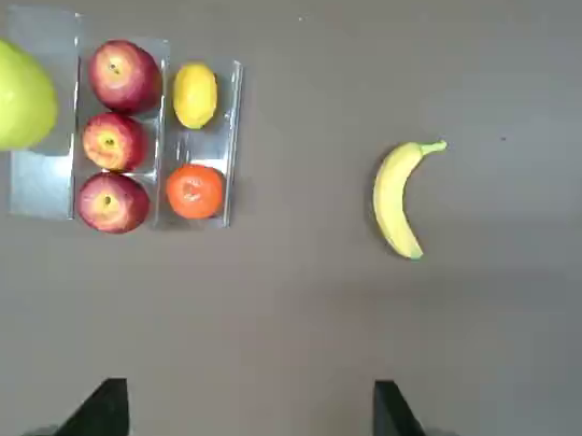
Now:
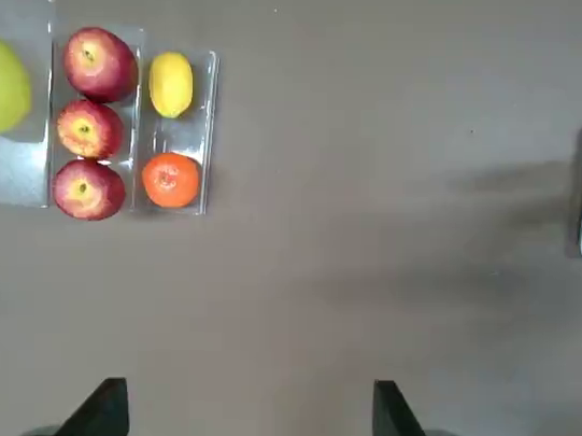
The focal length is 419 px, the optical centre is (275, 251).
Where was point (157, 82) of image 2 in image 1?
[181, 93]
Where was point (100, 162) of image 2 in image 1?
[124, 174]
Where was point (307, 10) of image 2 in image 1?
[331, 17]
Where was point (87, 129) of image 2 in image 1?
[112, 142]
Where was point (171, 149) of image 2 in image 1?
[195, 160]
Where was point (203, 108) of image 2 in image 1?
[227, 118]
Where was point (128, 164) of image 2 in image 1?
[152, 175]
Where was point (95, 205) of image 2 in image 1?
[119, 217]
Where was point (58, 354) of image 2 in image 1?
[82, 366]
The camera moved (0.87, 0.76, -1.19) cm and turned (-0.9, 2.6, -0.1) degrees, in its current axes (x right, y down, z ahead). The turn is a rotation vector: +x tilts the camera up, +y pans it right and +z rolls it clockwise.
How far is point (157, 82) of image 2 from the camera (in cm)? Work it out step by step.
Match in image 1: (181, 93)
Lens distortion: small
Corrected for the turn = (181, 93) rotated by (0.9, -2.6, 0.1) degrees = (160, 83)
Shift in x = 160 - 157 = 3 px, too small to triangulate
Depth by eye ≈ 53.1 cm
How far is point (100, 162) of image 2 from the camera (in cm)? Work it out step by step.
Match in image 1: (124, 174)
Lens distortion: small
Corrected for the turn = (124, 174) rotated by (0.9, -2.6, 0.1) degrees = (102, 165)
Shift in y = 165 - 162 = 3 px, too small to triangulate
Depth by eye ≈ 53.2 cm
